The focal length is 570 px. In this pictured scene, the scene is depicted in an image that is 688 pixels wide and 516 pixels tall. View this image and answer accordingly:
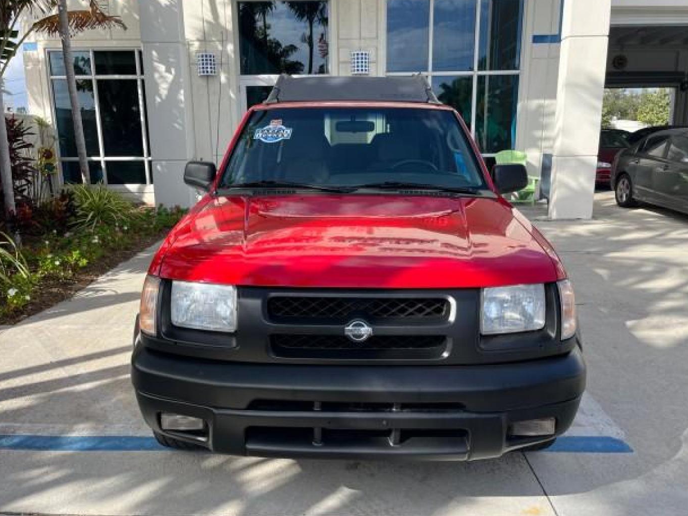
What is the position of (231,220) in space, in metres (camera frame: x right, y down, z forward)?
(-0.57, -0.19, 2.86)

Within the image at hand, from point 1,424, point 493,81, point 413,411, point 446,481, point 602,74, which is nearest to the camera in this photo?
point 413,411

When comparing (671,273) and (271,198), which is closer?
(271,198)

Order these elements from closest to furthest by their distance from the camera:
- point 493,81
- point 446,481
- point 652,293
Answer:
1. point 446,481
2. point 652,293
3. point 493,81

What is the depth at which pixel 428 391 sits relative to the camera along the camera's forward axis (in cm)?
223

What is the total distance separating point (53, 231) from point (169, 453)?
5856mm

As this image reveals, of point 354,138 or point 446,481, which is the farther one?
point 354,138

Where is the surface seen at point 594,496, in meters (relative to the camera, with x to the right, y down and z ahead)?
(1.21, 1.15, 2.75)

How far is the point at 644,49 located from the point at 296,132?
24.2 m

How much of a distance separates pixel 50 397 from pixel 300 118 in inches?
99.0

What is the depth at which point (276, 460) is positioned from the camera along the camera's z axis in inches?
118

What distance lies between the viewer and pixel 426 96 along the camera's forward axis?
4.36 meters

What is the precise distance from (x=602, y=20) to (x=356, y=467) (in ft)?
30.8

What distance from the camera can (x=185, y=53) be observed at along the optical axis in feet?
34.8

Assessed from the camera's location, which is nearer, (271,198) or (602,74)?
(271,198)

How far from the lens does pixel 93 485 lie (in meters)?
2.83

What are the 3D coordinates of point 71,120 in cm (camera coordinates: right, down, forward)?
(-603, -305, 1247)

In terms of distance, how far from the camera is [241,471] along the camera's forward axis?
9.60 feet

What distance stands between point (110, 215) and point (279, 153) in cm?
612

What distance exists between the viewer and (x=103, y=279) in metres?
6.54

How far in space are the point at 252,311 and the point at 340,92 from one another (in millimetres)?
2563

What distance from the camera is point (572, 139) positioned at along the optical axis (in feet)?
33.0

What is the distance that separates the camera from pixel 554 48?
460 inches
